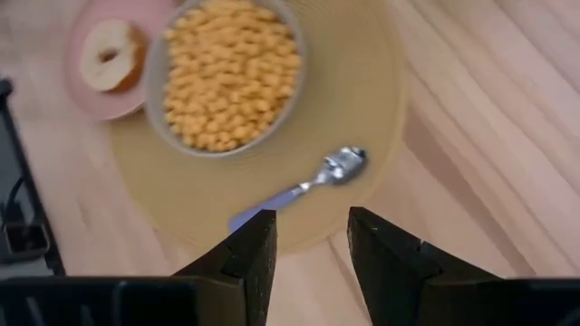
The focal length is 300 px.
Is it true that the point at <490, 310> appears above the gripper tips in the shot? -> no
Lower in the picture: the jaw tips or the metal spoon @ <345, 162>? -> the jaw tips
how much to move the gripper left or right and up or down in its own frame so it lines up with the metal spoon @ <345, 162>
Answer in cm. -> right: 4.6 cm, down: 4.3 cm
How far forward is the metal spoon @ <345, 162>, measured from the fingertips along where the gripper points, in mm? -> 173 mm
